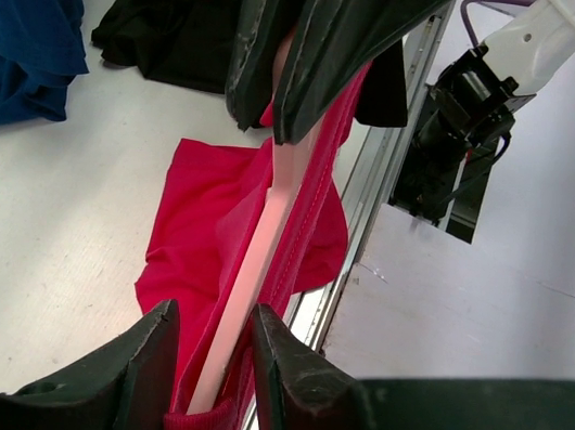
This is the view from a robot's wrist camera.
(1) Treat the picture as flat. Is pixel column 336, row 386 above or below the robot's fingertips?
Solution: Below
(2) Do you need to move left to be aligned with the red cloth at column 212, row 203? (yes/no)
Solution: Yes
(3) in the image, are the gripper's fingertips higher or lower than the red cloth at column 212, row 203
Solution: Lower
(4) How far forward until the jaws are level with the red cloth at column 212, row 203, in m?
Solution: 0.292 metres
